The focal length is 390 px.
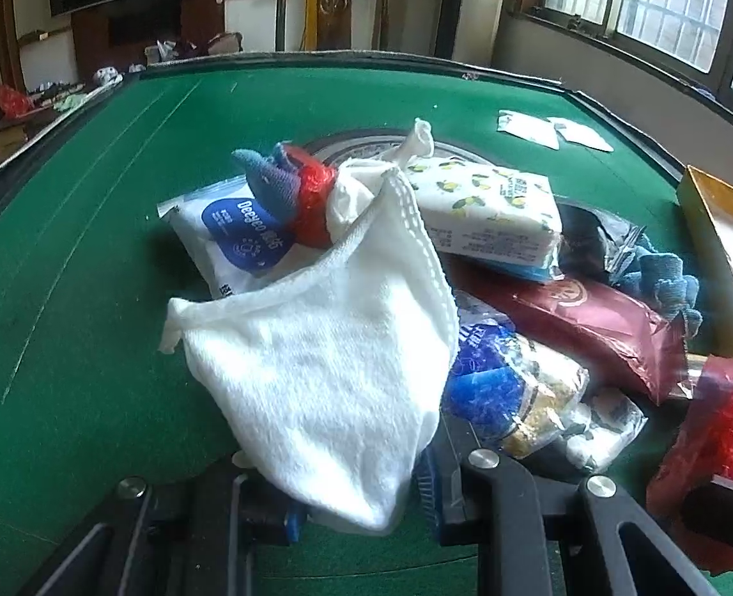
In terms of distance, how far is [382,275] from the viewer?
0.307 ft

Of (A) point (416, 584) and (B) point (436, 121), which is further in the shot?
(B) point (436, 121)

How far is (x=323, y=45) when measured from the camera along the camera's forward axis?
117.7 centimetres

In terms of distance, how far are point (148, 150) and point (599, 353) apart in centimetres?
39.9

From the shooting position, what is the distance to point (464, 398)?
0.409ft

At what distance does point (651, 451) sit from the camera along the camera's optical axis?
0.153 meters

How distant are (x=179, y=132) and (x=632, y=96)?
5.025ft

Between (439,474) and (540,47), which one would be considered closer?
(439,474)

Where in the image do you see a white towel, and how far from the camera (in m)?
(319, 355), 0.085 m

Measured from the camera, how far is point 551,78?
1.581 meters

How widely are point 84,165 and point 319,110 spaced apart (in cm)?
27.0

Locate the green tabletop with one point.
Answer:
[50, 246]

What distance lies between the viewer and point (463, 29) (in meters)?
1.718

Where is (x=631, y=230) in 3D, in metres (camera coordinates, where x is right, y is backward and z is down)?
(0.163, -0.200, -0.040)

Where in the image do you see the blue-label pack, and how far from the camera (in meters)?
(236, 240), 0.203 meters

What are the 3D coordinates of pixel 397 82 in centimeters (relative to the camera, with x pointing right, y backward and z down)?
(4.8, -53.6, -32.6)

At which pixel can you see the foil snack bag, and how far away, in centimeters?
(517, 380), 12.7 centimeters

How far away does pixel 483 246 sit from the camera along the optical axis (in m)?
0.157

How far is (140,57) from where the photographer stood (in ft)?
6.359

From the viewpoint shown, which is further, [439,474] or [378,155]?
[378,155]

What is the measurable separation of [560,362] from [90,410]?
20.6 cm
